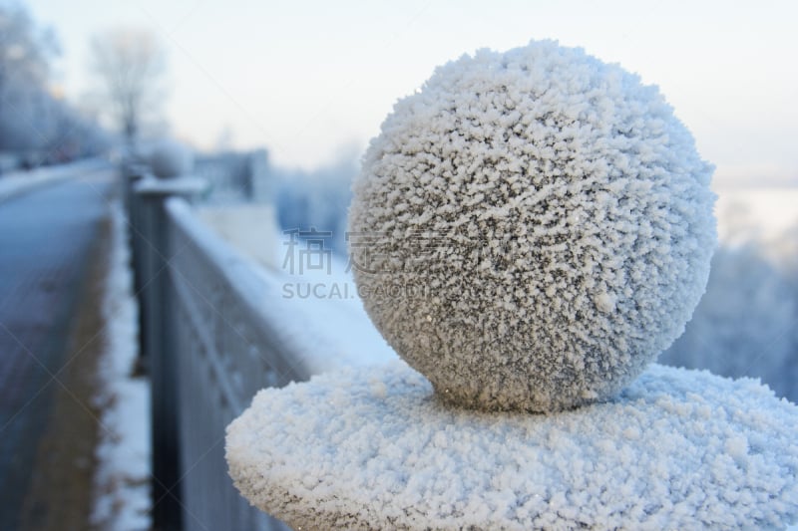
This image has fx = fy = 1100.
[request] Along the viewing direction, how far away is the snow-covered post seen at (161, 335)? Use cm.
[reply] 310 cm
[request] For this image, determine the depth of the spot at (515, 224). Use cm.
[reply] 126 cm
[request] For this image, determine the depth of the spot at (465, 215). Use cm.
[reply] 127 cm
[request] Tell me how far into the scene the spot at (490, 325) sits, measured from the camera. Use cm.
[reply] 128 cm
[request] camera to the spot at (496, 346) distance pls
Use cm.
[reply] 129 cm
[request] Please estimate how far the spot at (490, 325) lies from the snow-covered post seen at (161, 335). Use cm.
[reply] 198 cm
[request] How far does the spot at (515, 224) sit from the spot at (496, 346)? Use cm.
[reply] 15 cm
